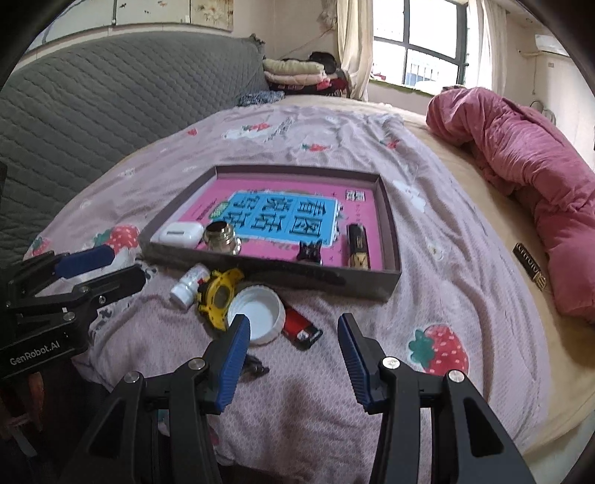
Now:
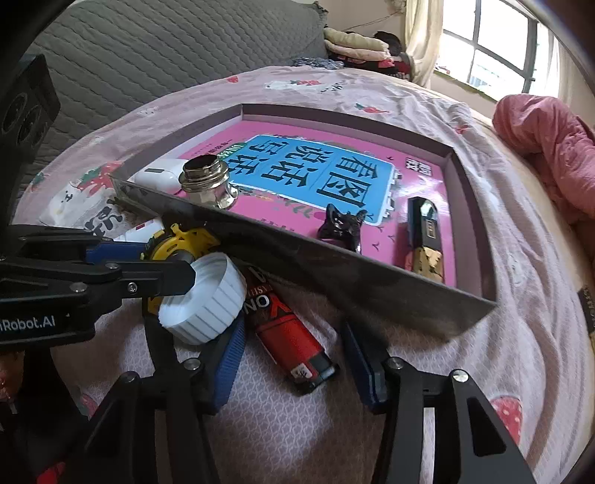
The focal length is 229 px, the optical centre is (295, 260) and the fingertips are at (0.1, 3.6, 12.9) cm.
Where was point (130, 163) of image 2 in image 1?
[149, 229]
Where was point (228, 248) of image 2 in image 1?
[249, 278]
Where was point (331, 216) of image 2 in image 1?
[302, 247]
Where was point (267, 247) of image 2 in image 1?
[270, 272]
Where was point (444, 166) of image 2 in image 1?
[374, 190]
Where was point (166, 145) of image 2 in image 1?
[169, 210]
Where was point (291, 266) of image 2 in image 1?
[285, 278]
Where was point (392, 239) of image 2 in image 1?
[339, 252]
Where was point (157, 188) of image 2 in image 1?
[184, 246]
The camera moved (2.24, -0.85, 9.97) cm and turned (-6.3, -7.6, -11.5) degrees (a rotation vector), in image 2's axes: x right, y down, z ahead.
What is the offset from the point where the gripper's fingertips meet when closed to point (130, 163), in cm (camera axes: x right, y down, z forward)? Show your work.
Same point in image 1: (149, 229)
Lens distortion: too large to triangulate
Depth ≈ 17.0 cm
Right of the camera ≈ -16.6 cm
Down from the camera ≈ -9.8 cm
Offset = (right, down, depth) − fingertips = (-16.6, -9.8, 17.0) − (0.1, 3.6, 12.9) = (-16.7, -13.4, 4.1) cm
Between the fingers? no
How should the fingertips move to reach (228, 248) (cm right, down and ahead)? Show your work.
Same point in image 1: (249, 278)
Lens distortion: small
With the camera's turn undone = (249, 278) rotated by (6.3, 7.6, 11.5) degrees = (280, 246)
Disparity in x = 280 − 228 = 52 px
Pixels from centre = 280 − 295 = -15 px
Depth = (focal length × move right − pixels from centre × move ahead) ÷ disparity = (229 × 2.24 − (-15) × 9.97) ÷ 52 = (512.96 − (-149.55)) ÷ 52 = 662.51 ÷ 52 = 12.7 cm
Right of the camera ≈ -3.9 cm
Down from the camera ≈ -0.7 cm
Offset = (right, down, depth) − fingertips = (-3.9, -0.7, 12.7) − (0.1, 3.6, 12.9) = (-4.0, -4.3, -0.2) cm
Between the fingers? no
